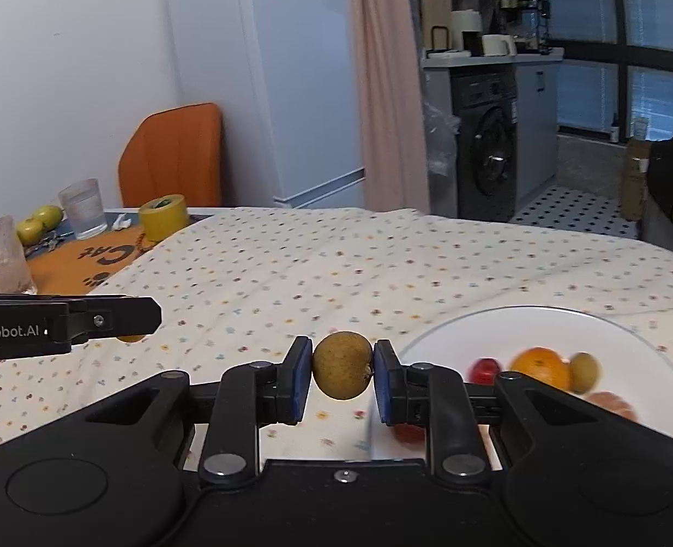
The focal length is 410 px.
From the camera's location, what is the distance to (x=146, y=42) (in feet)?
3.819

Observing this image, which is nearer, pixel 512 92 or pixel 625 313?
pixel 625 313

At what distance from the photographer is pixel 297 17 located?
0.955 meters

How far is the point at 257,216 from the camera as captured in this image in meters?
0.628

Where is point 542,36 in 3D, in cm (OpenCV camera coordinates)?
(133.7, -152.3, 206.8)

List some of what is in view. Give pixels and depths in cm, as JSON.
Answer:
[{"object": "yellow tape roll", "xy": [163, 216], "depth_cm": 59.3}, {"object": "brown-green round fruit", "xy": [342, 365], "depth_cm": 12.9}, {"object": "red fruit", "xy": [484, 370], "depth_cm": 25.8}, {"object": "orange chair", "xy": [176, 152], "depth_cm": 118.8}, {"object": "orange cat mat", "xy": [100, 261], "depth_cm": 57.6}, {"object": "green fruit", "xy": [583, 368], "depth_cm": 23.4}]

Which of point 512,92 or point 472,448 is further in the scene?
point 512,92

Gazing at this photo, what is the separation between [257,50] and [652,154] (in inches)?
43.52

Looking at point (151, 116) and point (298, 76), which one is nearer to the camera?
point (298, 76)

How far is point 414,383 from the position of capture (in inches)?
4.00

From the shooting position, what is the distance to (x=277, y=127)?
1.036 m

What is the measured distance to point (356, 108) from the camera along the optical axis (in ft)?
3.935

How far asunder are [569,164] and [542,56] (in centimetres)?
77.4

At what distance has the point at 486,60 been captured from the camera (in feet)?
5.027

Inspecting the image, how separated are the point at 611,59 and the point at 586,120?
470 millimetres

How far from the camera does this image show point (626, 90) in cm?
188.0

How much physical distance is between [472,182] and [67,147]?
1637mm

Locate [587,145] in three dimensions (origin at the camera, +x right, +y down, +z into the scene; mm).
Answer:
(1631, -814, 2184)
